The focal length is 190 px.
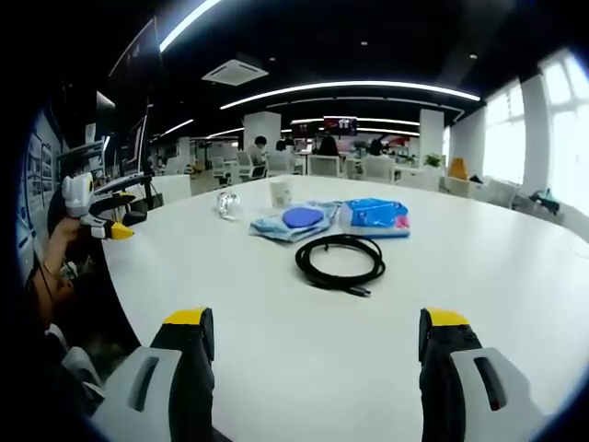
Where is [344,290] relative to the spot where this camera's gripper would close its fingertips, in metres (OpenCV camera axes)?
(0.031, 0.027, 0.103)

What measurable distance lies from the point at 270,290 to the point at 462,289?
0.883ft

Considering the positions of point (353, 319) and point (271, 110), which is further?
point (271, 110)

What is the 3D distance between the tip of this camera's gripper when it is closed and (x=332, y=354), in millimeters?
63

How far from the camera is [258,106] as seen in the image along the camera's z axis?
4.51m

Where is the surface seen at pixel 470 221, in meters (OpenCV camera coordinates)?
(0.516, -0.010, 0.469)

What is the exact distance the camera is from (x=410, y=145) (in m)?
4.56

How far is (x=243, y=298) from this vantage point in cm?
21.2

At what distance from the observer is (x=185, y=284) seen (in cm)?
22.4

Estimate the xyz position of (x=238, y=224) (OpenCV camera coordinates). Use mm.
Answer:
(-170, -1, 442)

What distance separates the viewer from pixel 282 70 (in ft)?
9.74

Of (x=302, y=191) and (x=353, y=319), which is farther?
(x=302, y=191)

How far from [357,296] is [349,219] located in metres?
0.19

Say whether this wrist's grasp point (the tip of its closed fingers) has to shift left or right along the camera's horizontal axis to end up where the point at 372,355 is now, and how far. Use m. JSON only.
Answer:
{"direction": "right", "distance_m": 0.044}

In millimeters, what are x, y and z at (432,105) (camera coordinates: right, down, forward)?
(3068, -3002, 3505)

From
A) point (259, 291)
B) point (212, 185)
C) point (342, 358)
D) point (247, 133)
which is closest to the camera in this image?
point (342, 358)

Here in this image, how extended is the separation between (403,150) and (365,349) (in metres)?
5.62

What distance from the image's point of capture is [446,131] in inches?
151.22

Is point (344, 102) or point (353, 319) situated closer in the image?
point (353, 319)

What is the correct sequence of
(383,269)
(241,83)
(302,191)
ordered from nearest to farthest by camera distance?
(383,269) < (302,191) < (241,83)

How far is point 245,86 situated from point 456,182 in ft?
15.23

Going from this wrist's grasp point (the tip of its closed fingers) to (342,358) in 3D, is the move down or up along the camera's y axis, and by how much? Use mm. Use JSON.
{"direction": "down", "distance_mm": 62}

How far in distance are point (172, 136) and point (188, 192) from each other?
4380 mm

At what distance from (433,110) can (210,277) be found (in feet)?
19.24

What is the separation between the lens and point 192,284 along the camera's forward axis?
226 millimetres

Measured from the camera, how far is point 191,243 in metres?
0.34

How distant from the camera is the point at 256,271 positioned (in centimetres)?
26.7
